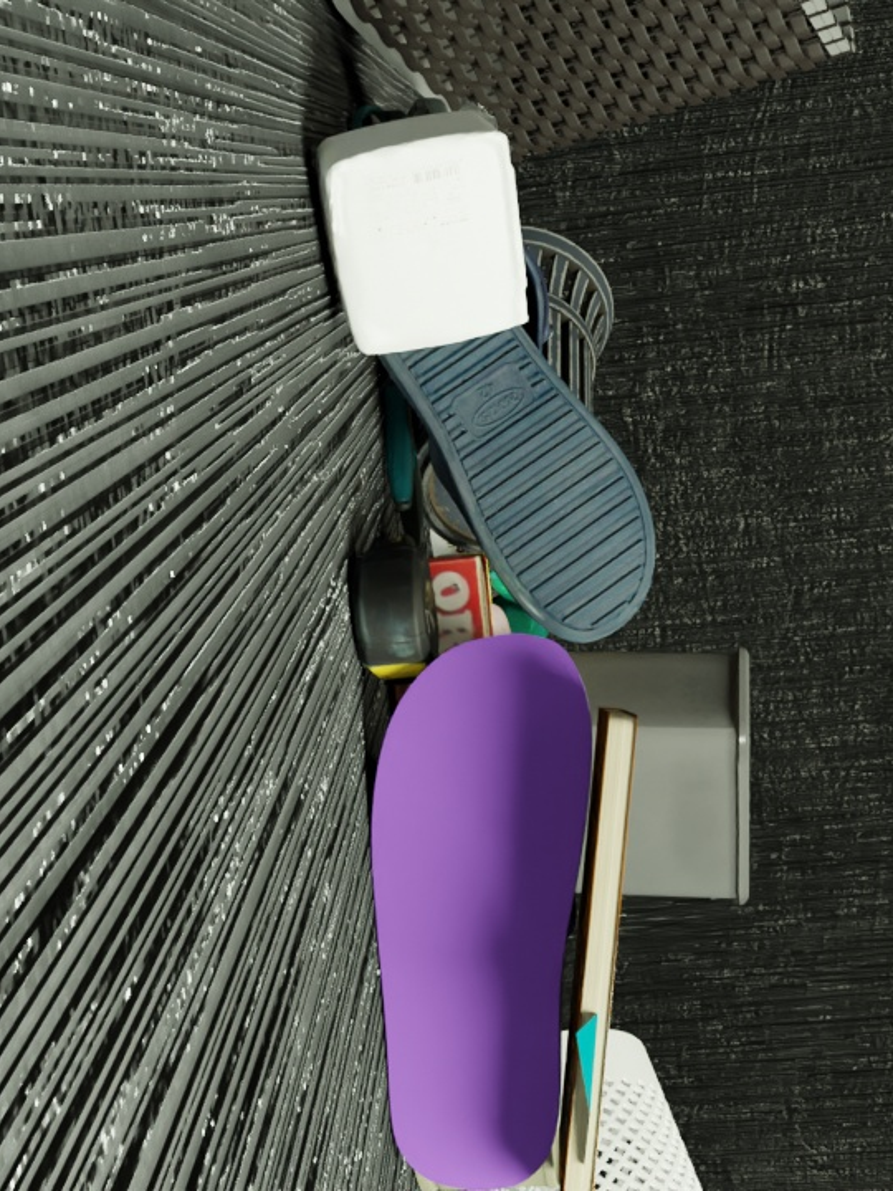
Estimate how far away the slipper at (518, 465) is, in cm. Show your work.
Edge pixels: (462, 341), (622, 627)
True span parallel to the image plane ~ 19.8 cm
Apparent span = sqrt((622 - 462)**2 + (627 - 341)**2) = 328 px
Focal length ~ 1520 px
Distance = focal length * true span / apparent span = 1520 * 19.8 / 328 = 91.8 cm
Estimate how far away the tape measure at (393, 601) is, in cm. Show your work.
Edge pixels: (384, 539), (400, 679)
True span parallel to the image plane ~ 7.3 cm
Apparent span = sqrt((400 - 384)**2 + (679 - 539)**2) = 141 px
Distance = focal length * true span / apparent span = 1520 * 7.3 / 141 = 78.7 cm
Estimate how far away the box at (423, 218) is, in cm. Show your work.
Edge pixels: (409, 116), (447, 345)
True span parallel to the image plane ~ 12.5 cm
Apparent span = sqrt((447 - 409)**2 + (345 - 116)**2) = 232 px
Distance = focal length * true span / apparent span = 1520 * 12.5 / 232 = 81.9 cm
